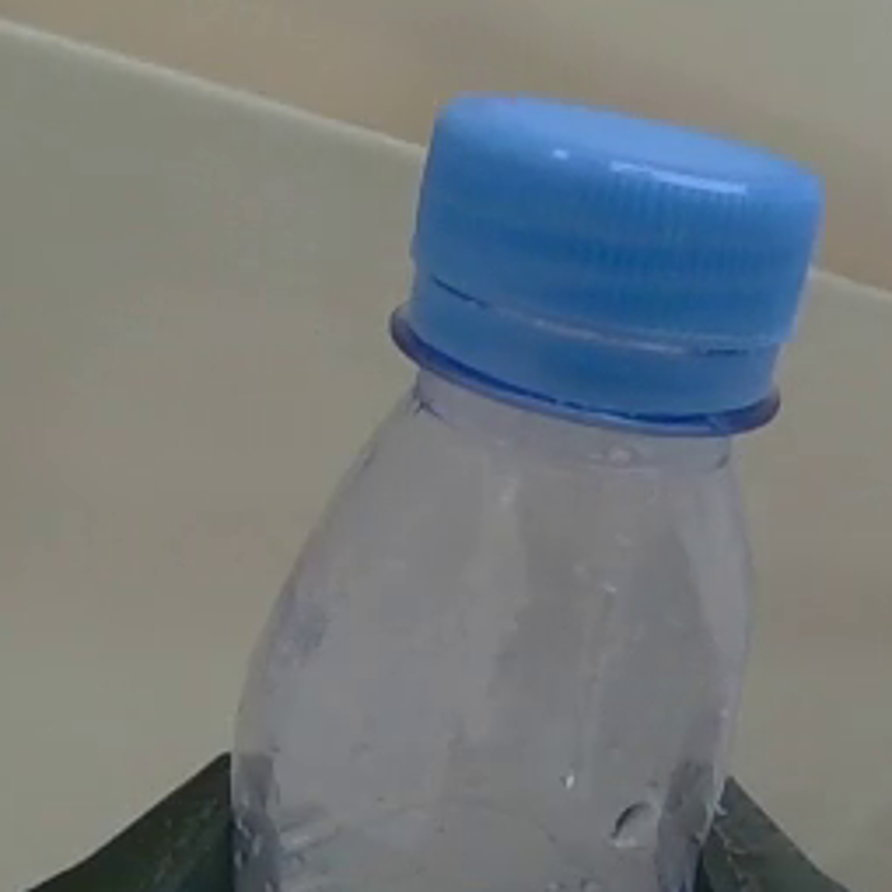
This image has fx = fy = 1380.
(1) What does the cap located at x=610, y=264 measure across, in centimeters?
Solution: 3.2 centimeters
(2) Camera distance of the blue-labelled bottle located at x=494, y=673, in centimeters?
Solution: 11.2 centimeters
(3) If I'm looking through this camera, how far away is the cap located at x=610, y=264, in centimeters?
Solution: 10.3 centimeters
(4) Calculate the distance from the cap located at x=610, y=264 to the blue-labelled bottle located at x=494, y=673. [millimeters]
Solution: 33 millimeters
